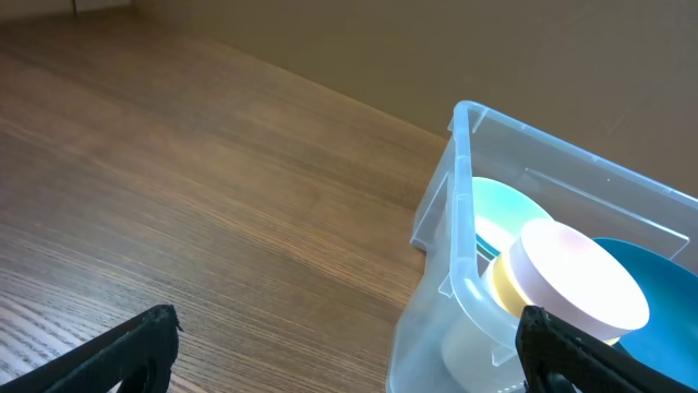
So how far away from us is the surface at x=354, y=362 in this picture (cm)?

About 25.5 centimetres

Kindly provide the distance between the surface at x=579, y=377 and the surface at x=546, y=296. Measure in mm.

About 126 millimetres

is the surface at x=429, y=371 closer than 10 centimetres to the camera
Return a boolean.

False

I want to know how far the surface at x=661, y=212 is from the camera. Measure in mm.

About 362 millimetres

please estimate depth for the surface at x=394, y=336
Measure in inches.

About 11.1 inches

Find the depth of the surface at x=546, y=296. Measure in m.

About 0.183 metres

